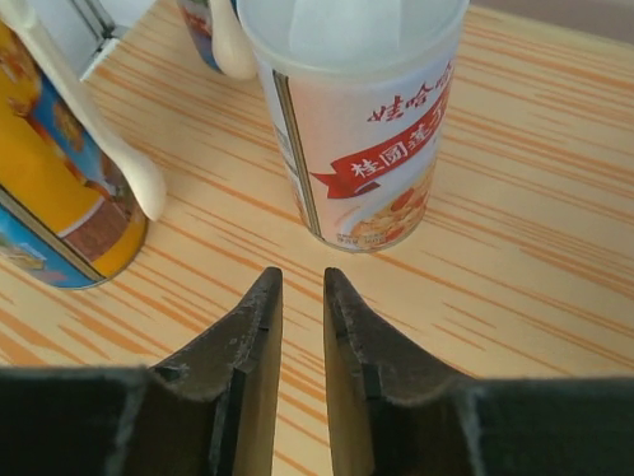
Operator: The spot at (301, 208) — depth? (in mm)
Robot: 219 mm
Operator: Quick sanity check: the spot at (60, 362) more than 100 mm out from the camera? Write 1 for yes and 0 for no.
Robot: 1
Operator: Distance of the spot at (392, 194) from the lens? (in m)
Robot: 0.186 m
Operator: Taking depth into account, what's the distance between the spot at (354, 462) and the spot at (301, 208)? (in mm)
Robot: 160 mm
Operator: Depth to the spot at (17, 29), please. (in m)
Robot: 0.138 m
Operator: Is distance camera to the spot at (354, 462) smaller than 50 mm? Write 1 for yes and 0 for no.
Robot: 0
